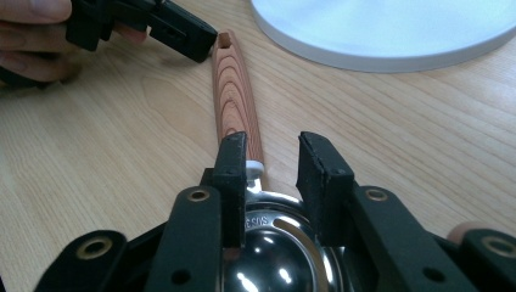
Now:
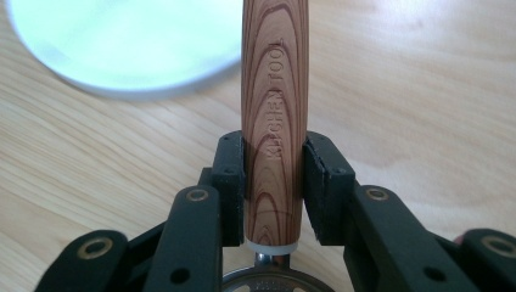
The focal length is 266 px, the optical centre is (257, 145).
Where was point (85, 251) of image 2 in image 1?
on the gripper
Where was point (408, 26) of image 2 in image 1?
out of view
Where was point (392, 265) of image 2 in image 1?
on the gripper
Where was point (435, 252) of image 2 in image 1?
on the gripper
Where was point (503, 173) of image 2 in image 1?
out of view
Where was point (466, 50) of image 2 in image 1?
out of view
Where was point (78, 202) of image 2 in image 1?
[287, 146]
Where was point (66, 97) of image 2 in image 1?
[282, 60]
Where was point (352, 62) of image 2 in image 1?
out of view
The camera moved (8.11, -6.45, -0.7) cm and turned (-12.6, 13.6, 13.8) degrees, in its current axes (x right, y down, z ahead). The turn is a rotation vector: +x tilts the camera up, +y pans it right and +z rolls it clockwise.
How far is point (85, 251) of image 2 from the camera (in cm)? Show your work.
In image 1: it moves with the camera, so can't triangulate
Depth ≈ 5.5 cm
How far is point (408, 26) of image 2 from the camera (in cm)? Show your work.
In image 1: out of view, so can't triangulate
Depth ≈ 18.0 cm
